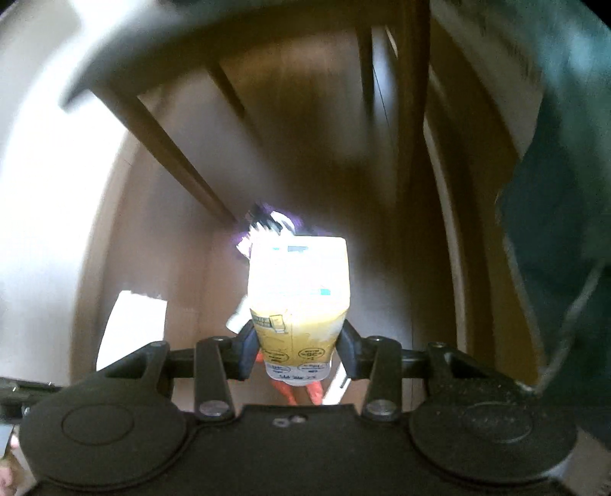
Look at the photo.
Please compute the straight-line distance between the point at [379, 206] and the point at [442, 251]. Use cm. Answer in a sentence.
The distance is about 14 cm.
does the point at [272, 351] sit further than 30 cm away from the lens
No
What's the camera depth reading for the point at [138, 229]? Use cm. Answer in a sentence.
That's 67 cm.
Can you tell how far the point at [442, 251] is from the camera? Use cm. Tell me briefly.
45 cm.
Roughly how far is the point at [272, 351] from the point at [398, 363] in the actual scene? Use cm. Tell me briefly.
Estimated: 6 cm.
Which one is less deep in the scene, the point at [167, 106] or the point at [379, 206]? Tell me briefly.
The point at [379, 206], by the look of it.
